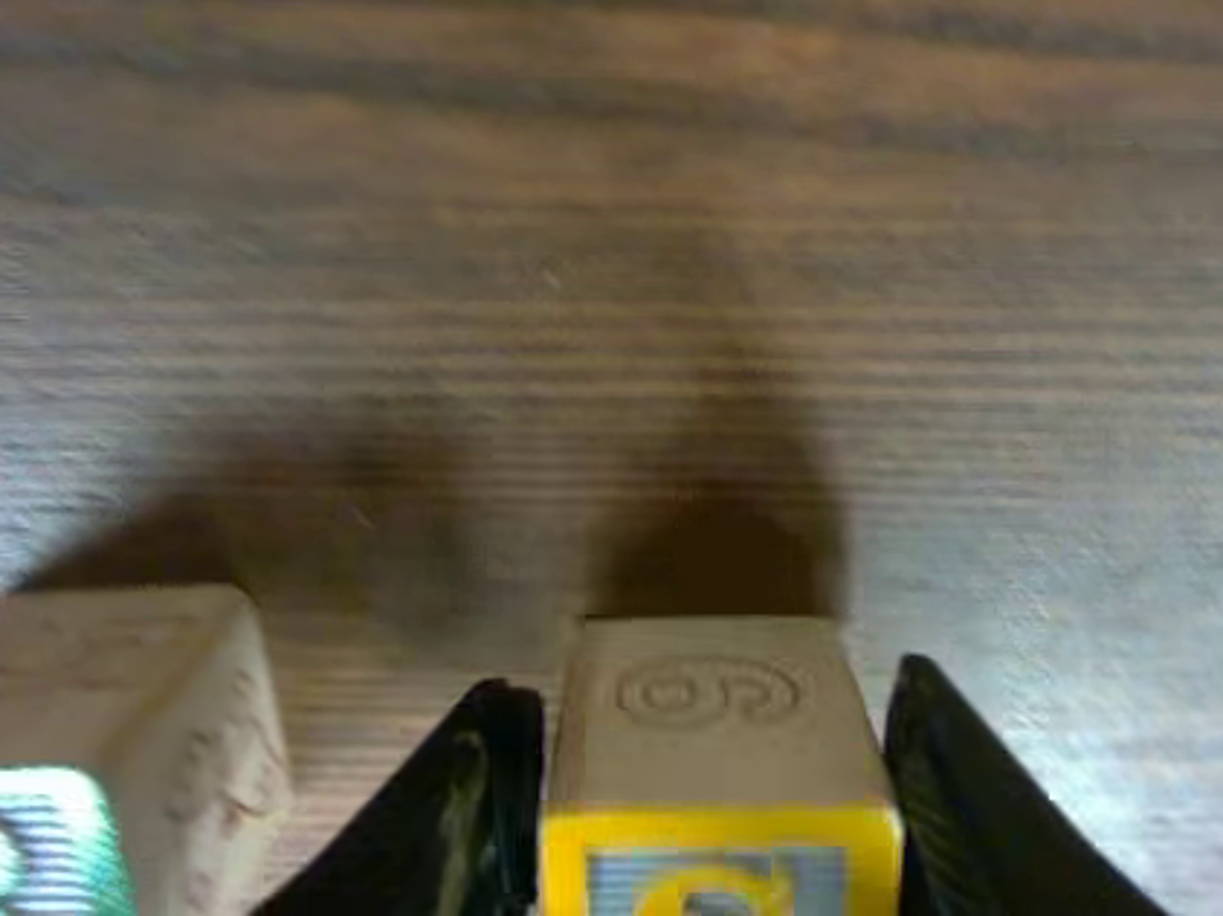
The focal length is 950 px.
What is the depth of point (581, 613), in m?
0.106
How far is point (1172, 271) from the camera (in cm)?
9.5
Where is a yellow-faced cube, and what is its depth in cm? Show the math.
Position in the image: (720, 787)
Endpoints: (552, 766), (882, 766)
Size in the image = 882 - 552 = 330 px
Actual size: about 2.8 cm
Distance = focal length * actual size / size in the image = 950 * 2.8 / 330 = 8.1 cm
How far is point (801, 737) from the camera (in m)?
0.083
